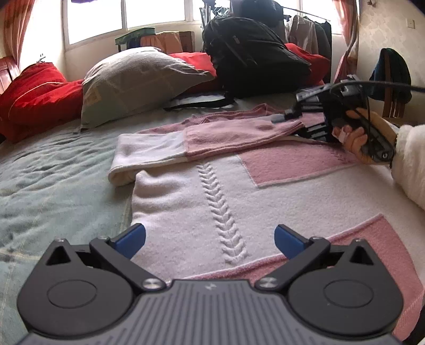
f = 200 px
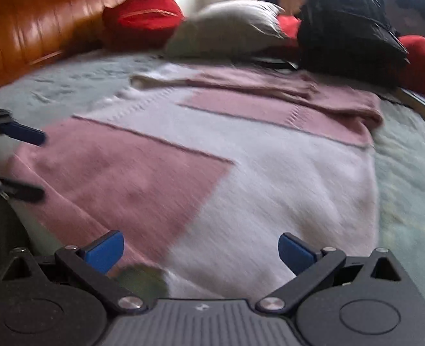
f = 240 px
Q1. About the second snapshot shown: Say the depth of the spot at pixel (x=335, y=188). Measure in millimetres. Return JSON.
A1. {"estimate_mm": 203}

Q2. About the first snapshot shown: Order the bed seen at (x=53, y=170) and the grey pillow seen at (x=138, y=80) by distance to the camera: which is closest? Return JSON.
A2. {"estimate": "bed"}

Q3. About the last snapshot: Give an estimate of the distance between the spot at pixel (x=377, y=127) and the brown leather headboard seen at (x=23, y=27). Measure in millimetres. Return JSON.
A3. {"estimate_mm": 1505}

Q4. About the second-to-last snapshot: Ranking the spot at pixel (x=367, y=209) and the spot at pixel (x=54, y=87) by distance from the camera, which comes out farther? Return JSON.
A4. {"estimate": "spot at pixel (x=54, y=87)"}

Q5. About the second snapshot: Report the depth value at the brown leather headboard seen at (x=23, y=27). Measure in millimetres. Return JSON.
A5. {"estimate_mm": 792}

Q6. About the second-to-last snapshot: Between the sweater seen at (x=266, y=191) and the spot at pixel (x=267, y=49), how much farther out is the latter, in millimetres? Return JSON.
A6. {"estimate_mm": 307}

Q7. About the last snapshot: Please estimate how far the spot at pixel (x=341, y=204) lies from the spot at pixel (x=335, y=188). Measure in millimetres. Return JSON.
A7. {"estimate_mm": 22}

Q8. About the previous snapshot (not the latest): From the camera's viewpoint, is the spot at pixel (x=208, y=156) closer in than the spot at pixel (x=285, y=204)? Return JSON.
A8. {"estimate": false}

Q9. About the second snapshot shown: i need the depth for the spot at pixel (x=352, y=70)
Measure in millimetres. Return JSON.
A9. {"estimate_mm": 556}

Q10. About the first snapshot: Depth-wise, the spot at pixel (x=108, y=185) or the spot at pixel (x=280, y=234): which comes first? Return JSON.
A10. {"estimate": "spot at pixel (x=280, y=234)"}

